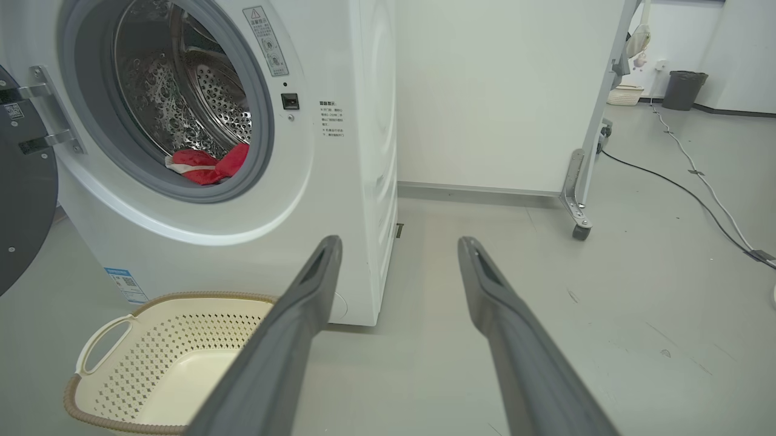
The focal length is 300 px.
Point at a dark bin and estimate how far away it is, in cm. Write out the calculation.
Pixel: (685, 89)
Endpoints: (667, 85), (698, 93)
Size in the image = √((698 − 667)² + (93 − 85)²) = 32 px
Physical size ≈ 24.3 cm
Distance from the camera = focal length × physical size / size in the image = 300 × 24.3 / 32 = 227.8 cm
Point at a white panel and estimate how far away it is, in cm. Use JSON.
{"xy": [497, 90], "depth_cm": 82.7}
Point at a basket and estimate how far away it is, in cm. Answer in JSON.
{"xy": [121, 363], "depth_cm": 44.5}
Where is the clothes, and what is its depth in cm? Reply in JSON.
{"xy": [204, 166], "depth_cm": 52.2}
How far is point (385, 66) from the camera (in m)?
0.538
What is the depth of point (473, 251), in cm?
9.3
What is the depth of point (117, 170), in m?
0.472
